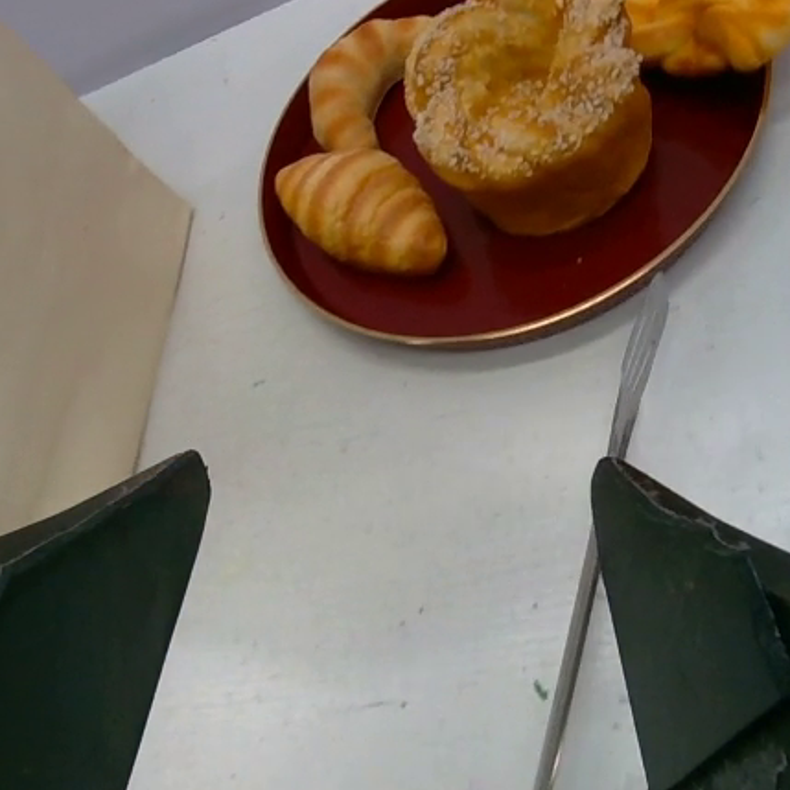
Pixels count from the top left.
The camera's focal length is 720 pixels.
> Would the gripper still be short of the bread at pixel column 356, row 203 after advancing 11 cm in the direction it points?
yes
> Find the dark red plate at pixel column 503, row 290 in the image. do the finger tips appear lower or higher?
lower
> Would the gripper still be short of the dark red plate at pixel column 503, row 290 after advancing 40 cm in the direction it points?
no
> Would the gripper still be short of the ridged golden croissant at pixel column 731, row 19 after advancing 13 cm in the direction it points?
yes
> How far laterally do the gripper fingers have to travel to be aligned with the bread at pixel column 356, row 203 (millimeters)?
left by 34 mm
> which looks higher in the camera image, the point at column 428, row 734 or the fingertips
the fingertips
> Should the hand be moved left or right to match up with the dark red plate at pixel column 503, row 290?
right
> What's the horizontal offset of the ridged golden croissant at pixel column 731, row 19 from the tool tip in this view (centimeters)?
right by 14.9 cm
